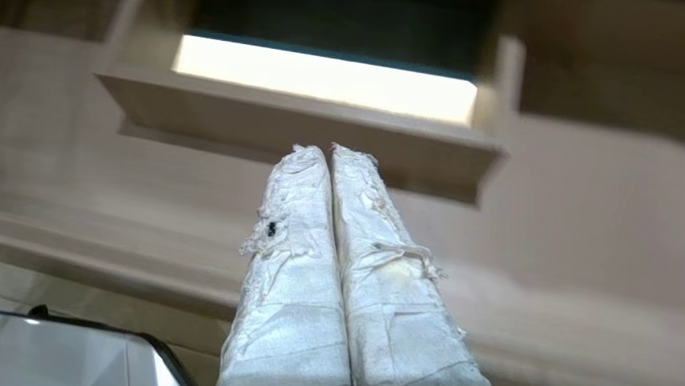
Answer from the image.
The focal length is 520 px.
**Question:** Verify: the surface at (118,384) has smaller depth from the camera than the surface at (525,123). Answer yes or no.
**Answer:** Yes.

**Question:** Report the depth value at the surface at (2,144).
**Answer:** ~0.603 metres.

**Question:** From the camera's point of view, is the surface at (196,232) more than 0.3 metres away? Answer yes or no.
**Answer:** Yes.

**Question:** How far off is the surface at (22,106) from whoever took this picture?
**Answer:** ~0.619 metres.

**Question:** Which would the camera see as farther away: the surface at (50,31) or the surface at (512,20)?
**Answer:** The surface at (50,31).

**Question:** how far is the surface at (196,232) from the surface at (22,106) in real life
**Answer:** ~0.294 metres.

